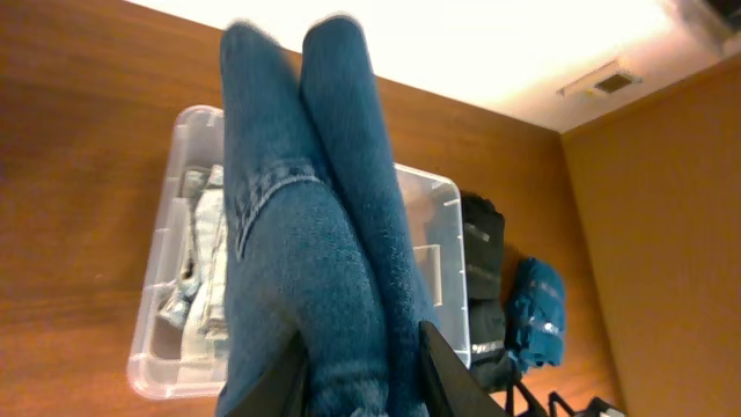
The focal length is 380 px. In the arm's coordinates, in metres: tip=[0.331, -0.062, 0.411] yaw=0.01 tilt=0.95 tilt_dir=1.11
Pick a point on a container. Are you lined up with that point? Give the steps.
Container: at (155, 366)
Spot straight below the gripper: (368, 342)
Gap right in the picture ~ -0.023 m
Gap up in the picture ~ -0.020 m
Picture right, in the arm's axes = (cos(yaw), sin(yaw)) = (cos(0.01), sin(0.01)) = (1.000, 0.010)
Picture up, in the arm's axes = (-sin(yaw), cos(yaw)) = (-0.010, 1.000)
Move = gap right * picture right + gap up * picture up = -0.023 * (1.000, 0.010) + (-0.020) * (-0.010, 1.000) = (-0.023, -0.020) m
New position = tip + move = (0.331, -0.062) + (-0.023, -0.020) = (0.308, -0.082) m
Length of the move = sqrt((-0.023)**2 + (-0.020)**2) = 0.030 m
Lined up (within 0.02 m)? 0.030 >= 0.02, so no
